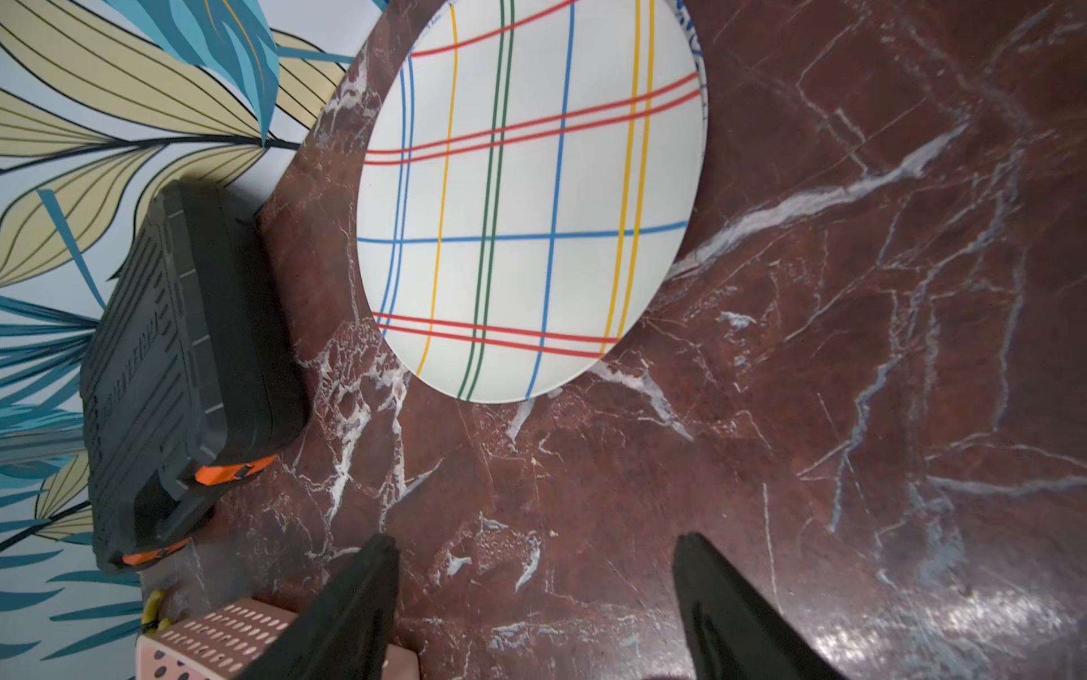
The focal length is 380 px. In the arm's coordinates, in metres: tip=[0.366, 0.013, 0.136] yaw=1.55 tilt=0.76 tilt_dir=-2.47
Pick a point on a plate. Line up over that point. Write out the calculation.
Plate: at (534, 164)
Spot straight below the gripper: (658, 459)
Gap right in the picture: about -0.067 m
Gap up in the picture: about 0.161 m
Picture right, in the arm's axes = (cos(yaw), sin(yaw)) = (cos(1.55), sin(1.55)) = (0.021, 1.000)
Picture up, in the arm's axes = (-sin(yaw), cos(yaw)) = (-1.000, 0.021)
Move = gap right * picture right + gap up * picture up = -0.067 * (0.021, 1.000) + 0.161 * (-1.000, 0.021) = (-0.162, -0.064) m
Goal = tip + move = (0.366, 0.013) + (-0.162, -0.064) = (0.204, -0.051) m
Length of the move = sqrt((-0.162)^2 + (-0.064)^2) = 0.174 m
Lined up already (within 0.02 m)? 0.174 >= 0.02, so no
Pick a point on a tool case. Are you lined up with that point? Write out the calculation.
Tool case: at (190, 386)
Spot straight below the gripper: (658, 459)
Gap right in the picture: about -0.361 m
Gap up in the picture: about 0.029 m
Picture right, in the arm's axes = (cos(yaw), sin(yaw)) = (cos(1.55), sin(1.55)) = (0.021, 1.000)
Picture up, in the arm's axes = (-sin(yaw), cos(yaw)) = (-1.000, 0.021)
Move = gap right * picture right + gap up * picture up = -0.361 * (0.021, 1.000) + 0.029 * (-1.000, 0.021) = (-0.037, -0.360) m
Goal = tip + move = (0.366, 0.013) + (-0.037, -0.360) = (0.329, -0.347) m
Length of the move = sqrt((-0.037)^2 + (-0.360)^2) = 0.362 m
Lined up (within 0.02 m)? 0.362 >= 0.02, so no
